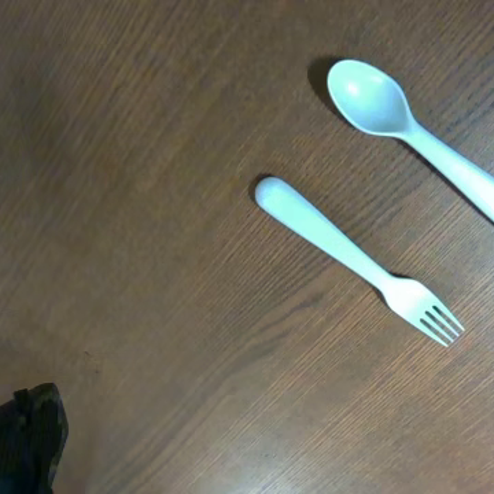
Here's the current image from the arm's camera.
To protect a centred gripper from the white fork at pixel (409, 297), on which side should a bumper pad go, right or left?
right
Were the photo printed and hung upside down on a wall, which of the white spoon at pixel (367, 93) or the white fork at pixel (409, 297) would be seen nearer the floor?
the white spoon
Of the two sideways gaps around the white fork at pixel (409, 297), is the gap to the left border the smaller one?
no
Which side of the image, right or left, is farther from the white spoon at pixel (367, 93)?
left
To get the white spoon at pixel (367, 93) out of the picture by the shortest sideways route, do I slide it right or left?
right
